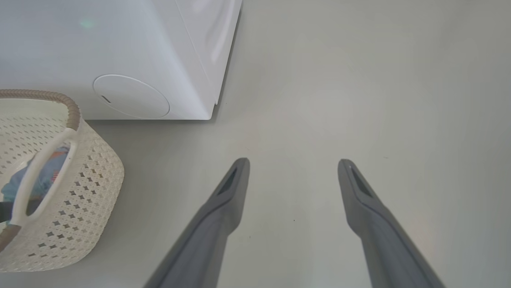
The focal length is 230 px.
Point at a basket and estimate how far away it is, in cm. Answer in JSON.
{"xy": [46, 239], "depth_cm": 23.9}
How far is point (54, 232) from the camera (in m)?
0.247
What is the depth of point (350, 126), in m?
0.423
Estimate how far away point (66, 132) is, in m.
0.248
